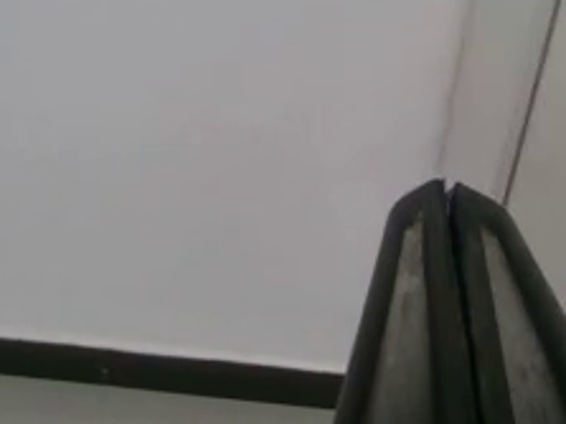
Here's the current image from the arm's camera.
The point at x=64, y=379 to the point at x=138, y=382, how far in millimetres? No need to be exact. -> 95 millimetres
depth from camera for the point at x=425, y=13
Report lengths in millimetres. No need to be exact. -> 724 millimetres
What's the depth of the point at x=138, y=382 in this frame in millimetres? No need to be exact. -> 1081 millimetres
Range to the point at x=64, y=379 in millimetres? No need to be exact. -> 1094 millimetres
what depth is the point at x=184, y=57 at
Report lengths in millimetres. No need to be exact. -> 786 millimetres
